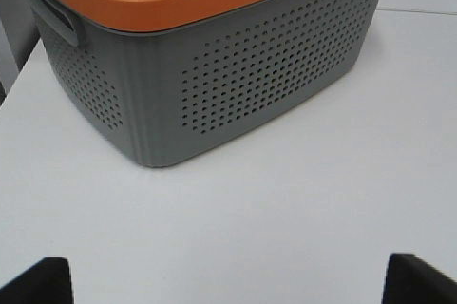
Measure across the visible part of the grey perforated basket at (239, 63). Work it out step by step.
True span ≈ 35.1 cm
Edges: (50, 63), (354, 63)
Apparent span = 354 − 50 = 304 px
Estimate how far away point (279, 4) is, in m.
0.399
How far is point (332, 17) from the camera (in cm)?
47.0
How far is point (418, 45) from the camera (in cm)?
64.4
